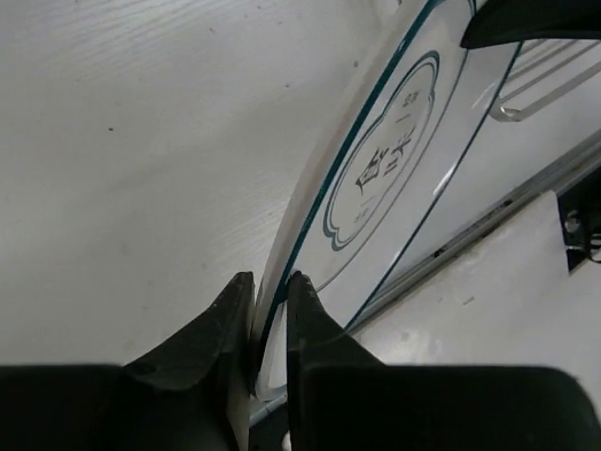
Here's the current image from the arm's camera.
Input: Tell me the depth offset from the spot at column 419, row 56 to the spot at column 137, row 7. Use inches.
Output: 6.2
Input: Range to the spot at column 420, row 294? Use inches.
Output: 19.1
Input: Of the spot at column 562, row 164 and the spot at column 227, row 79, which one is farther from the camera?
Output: spot at column 562, row 164
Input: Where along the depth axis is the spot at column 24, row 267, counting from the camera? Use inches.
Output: 12.0
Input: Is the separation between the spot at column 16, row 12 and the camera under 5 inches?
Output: No.
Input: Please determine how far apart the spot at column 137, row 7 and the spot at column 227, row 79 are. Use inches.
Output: 3.1
